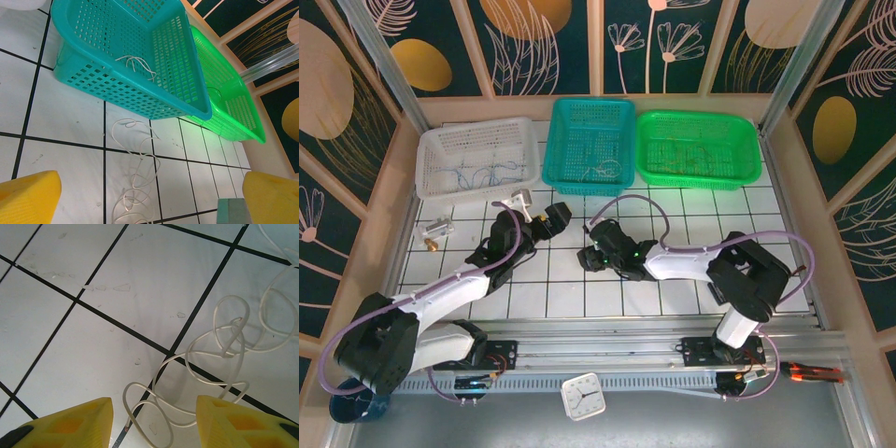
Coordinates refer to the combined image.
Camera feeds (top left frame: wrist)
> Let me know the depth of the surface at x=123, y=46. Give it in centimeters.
38.3 cm
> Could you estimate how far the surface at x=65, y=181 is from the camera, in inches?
8.1 in
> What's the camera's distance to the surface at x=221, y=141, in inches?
21.9 in
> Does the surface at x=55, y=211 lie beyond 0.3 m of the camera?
no
